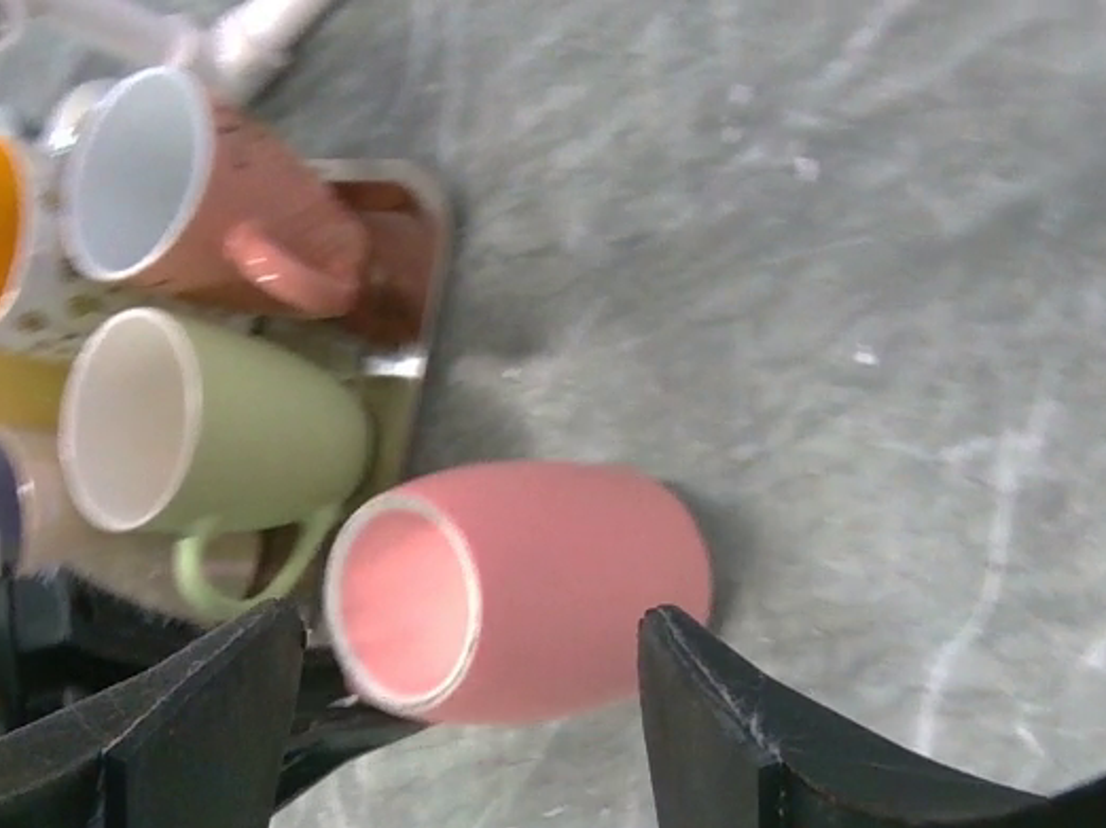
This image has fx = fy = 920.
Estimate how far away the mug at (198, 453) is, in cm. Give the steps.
Actual size ≈ 8.3 cm
Edges: (150, 531), (267, 344)
Size in the image = sqrt((267 - 150)^2 + (531 - 344)^2) = 221 px
Depth = focal length * actual size / size in the image = 920 * 8.3 / 221 = 34.6 cm
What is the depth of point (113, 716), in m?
0.095
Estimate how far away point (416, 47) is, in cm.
40.2
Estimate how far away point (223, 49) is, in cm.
43.0
